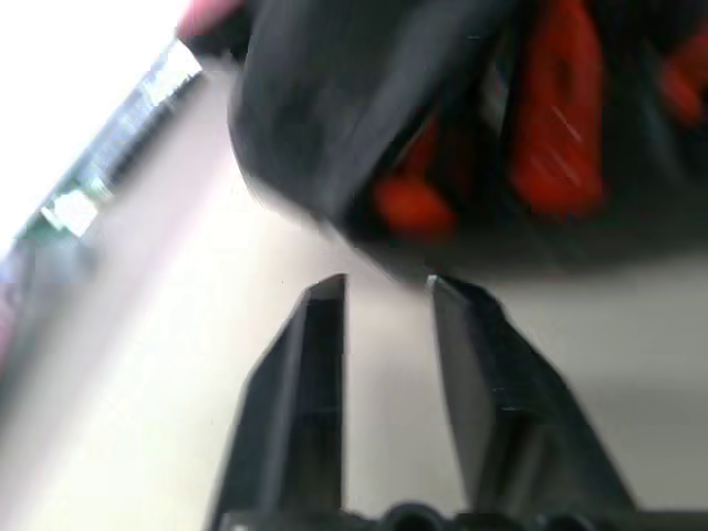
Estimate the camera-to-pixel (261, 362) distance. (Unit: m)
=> 0.071 m
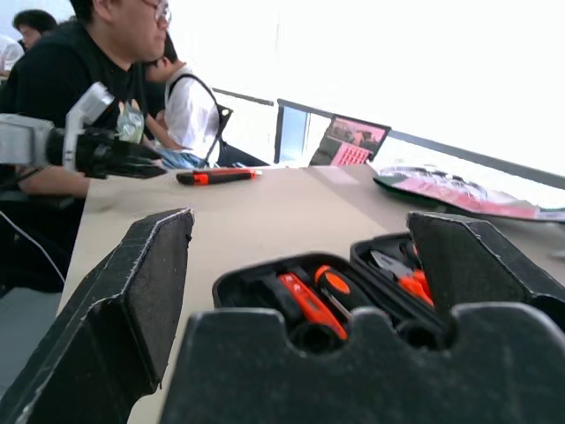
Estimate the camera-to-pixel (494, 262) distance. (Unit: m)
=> 0.065 m
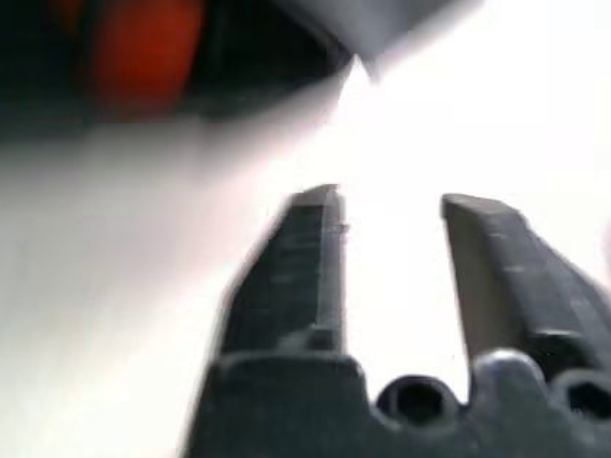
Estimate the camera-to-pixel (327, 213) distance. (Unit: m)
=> 0.097 m
